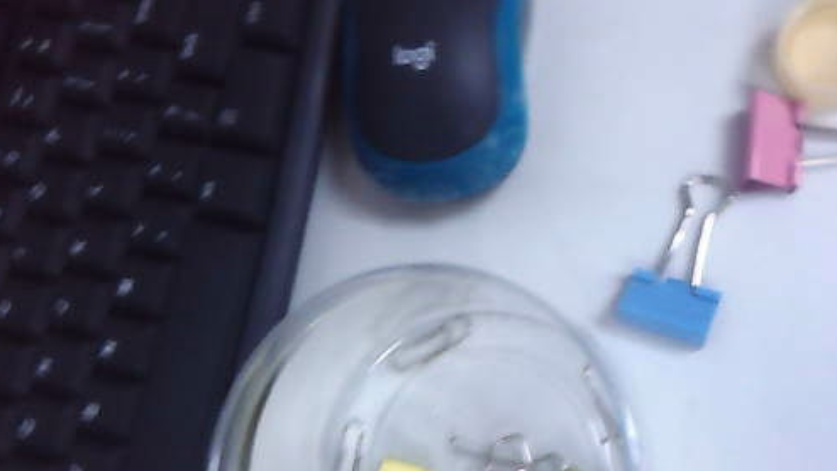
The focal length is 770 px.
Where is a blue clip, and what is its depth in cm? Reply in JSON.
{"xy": [670, 304], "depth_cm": 21.4}
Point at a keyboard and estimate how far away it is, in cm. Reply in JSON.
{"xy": [95, 254], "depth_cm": 23.9}
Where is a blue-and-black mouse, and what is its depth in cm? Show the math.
Pixel: (437, 55)
Opposite edges: (342, 54), (522, 61)
Apparent size = sqrt((522 - 342)^2 + (61 - 54)^2) = 180 px
Actual size: about 5.3 cm
Depth = focal length * actual size / apparent size = 770 * 5.3 / 180 = 22.7 cm
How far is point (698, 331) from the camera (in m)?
0.209
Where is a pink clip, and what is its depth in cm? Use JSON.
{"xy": [768, 141], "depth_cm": 21.3}
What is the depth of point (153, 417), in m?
0.230
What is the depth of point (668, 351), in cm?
21.9
